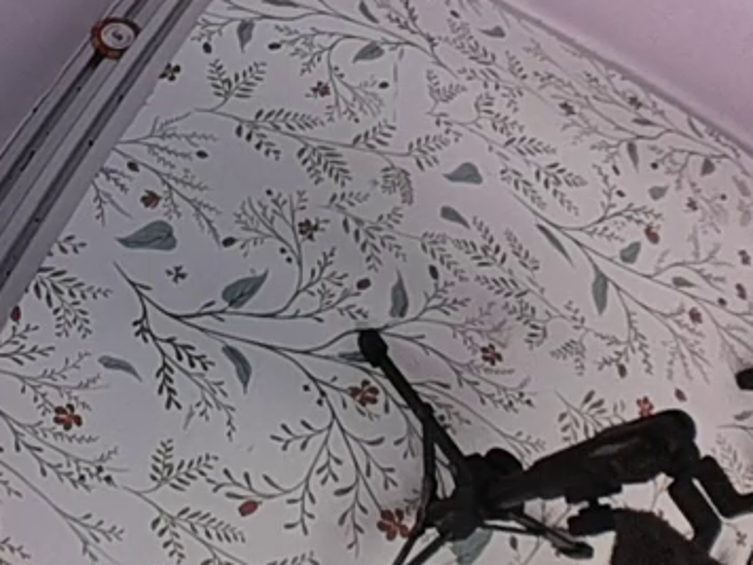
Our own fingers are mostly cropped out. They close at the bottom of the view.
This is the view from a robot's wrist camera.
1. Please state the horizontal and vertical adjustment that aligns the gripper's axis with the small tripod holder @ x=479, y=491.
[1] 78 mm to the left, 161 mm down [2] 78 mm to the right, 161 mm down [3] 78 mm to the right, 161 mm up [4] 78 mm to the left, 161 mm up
2
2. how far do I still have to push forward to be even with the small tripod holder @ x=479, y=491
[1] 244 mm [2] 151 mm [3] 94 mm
2
